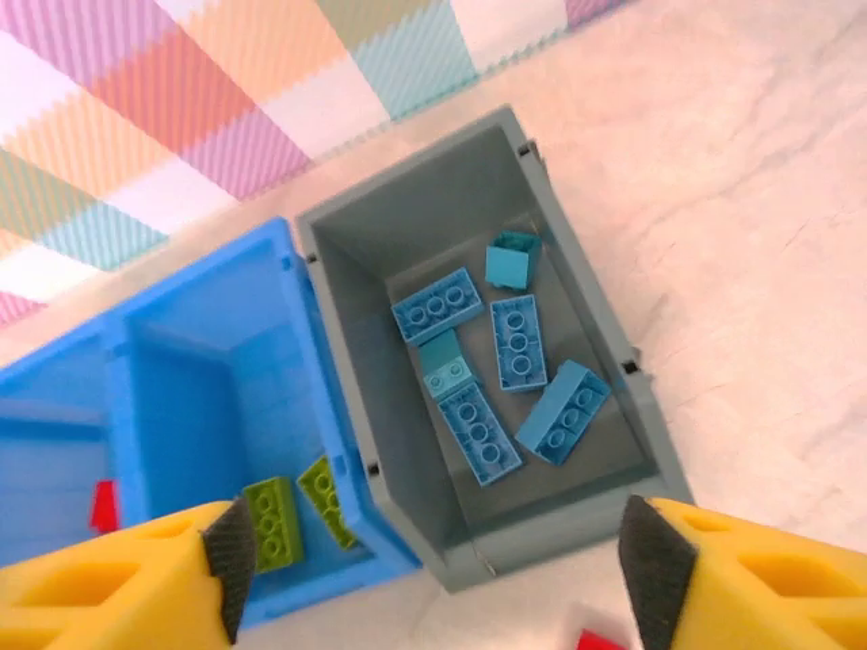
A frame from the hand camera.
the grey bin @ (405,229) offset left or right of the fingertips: Left 0.02m
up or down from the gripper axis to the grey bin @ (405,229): Down
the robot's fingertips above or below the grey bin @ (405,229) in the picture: Below
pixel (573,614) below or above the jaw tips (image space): Below
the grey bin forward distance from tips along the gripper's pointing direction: 0.31m
